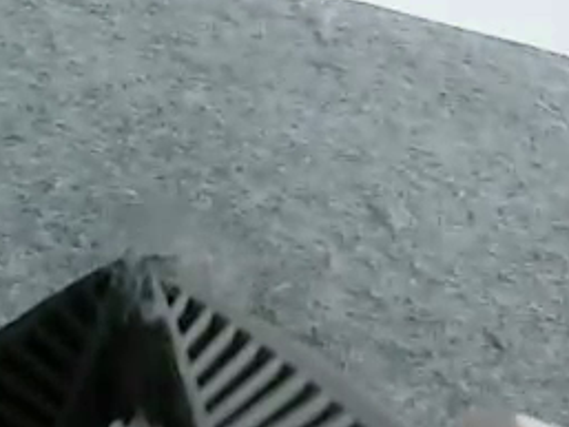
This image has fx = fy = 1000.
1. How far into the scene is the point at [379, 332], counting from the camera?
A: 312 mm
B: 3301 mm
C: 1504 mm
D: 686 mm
A: 312 mm
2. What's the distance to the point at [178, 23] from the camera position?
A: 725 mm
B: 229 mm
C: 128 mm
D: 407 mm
D: 407 mm
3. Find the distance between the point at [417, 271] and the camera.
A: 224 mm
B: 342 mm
B: 342 mm
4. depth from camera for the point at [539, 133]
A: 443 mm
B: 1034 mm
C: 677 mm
A: 443 mm
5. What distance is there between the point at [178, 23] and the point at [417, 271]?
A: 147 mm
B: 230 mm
A: 147 mm
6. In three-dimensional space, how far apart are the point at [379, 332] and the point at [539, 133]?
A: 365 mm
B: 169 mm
B: 169 mm
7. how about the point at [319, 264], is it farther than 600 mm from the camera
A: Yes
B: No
B: No
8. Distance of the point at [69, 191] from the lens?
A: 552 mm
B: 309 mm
B: 309 mm
